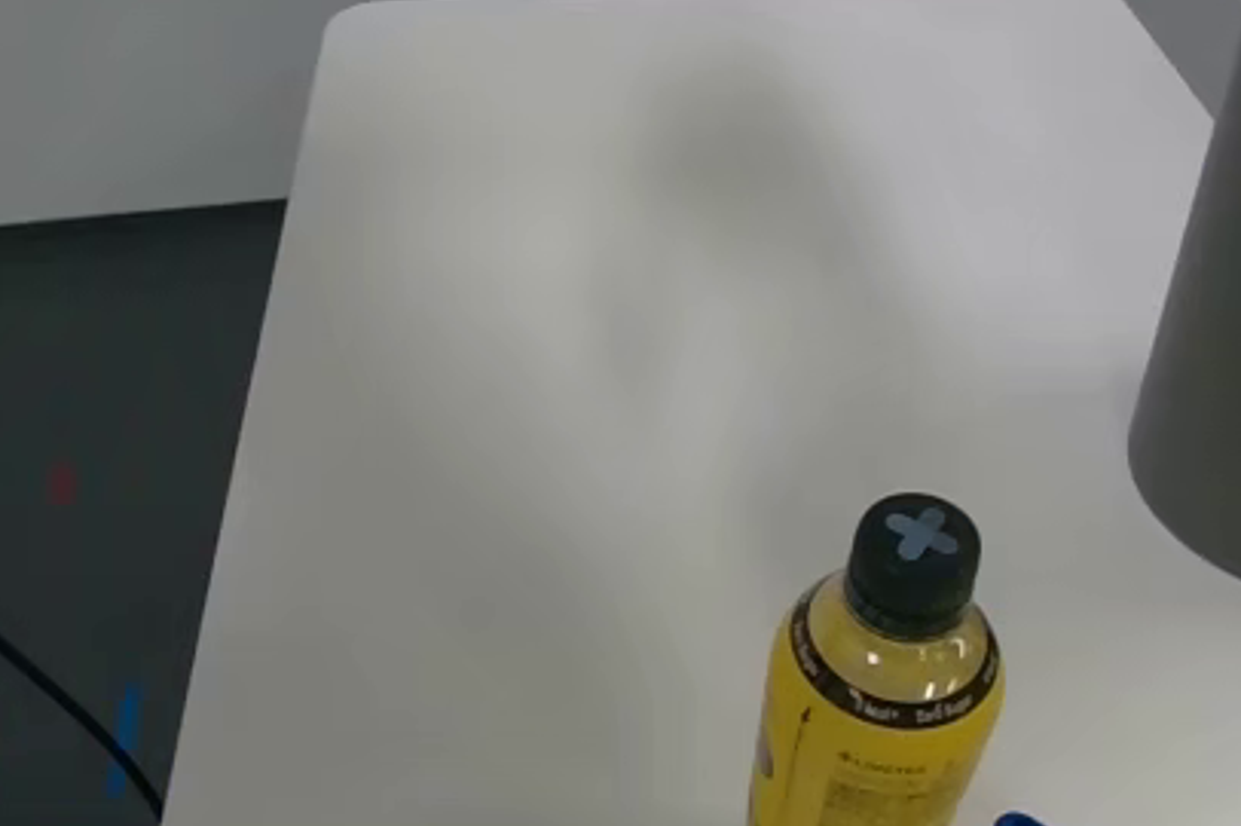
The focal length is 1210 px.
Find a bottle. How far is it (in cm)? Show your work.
Location: (878, 705)
Opposite edges: (765, 697), (974, 767)
Size in the image = sqrt((974 - 765)^2 + (767 - 697)^2) = 220 px
True size: about 5.8 cm
Depth = focal length * true size / size in the image = 1210 * 5.8 / 220 = 31.9 cm
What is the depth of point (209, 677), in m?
0.51
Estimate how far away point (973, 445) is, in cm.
59.5
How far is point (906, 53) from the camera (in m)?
0.85
